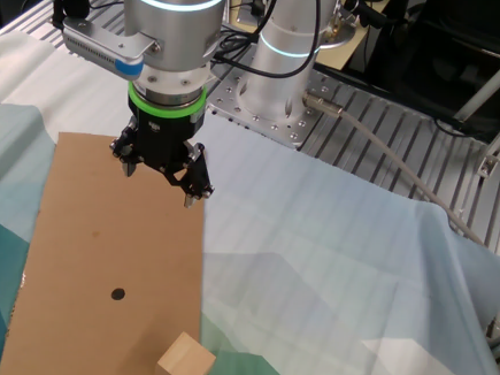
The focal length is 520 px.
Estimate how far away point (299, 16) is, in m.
0.954
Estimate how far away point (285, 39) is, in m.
0.997
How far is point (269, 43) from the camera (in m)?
1.028
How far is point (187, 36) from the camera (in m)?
0.493
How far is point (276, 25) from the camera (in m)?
0.991
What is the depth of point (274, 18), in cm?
98.8
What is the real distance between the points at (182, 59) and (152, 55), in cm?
2.9
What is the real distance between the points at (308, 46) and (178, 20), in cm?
58.9
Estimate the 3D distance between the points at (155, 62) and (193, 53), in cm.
3.9
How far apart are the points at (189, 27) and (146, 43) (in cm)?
4.5
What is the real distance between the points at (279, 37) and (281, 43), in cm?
1.2
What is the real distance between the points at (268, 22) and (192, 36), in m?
0.569
